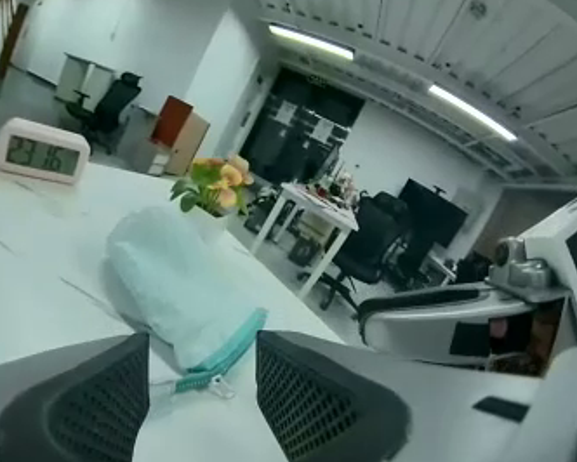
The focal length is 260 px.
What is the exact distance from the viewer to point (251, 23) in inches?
118.75

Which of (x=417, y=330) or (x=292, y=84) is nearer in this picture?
(x=417, y=330)

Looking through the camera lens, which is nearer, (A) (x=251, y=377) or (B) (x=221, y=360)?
(B) (x=221, y=360)

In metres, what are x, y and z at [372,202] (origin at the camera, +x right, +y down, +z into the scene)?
(0.817, -0.266, 2.614)

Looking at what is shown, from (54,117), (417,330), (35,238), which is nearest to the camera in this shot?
(417,330)

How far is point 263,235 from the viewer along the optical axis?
1.944 metres

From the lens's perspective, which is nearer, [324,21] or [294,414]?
[294,414]

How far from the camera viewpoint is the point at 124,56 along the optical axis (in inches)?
103.18

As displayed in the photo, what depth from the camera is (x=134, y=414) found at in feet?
0.281

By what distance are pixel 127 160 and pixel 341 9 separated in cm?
315.6

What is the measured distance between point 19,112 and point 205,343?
3.693 meters

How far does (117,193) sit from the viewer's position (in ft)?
1.239

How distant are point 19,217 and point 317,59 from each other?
481.0 cm

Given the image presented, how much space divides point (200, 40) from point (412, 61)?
263.1 cm

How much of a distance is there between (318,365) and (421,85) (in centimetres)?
442.3

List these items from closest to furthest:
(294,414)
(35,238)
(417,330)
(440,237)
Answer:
(294,414) → (417,330) → (35,238) → (440,237)

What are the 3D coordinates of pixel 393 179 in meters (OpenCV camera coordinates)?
(1.788, -0.825, 4.497)

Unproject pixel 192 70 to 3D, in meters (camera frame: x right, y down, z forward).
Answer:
(-1.055, -1.944, 2.654)

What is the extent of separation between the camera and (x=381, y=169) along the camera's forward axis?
4.502 m

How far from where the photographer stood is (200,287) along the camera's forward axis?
0.871ft

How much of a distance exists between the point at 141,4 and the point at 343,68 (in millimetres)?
3177

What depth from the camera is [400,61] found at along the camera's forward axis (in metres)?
2.971

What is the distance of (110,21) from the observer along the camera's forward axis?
8.252ft
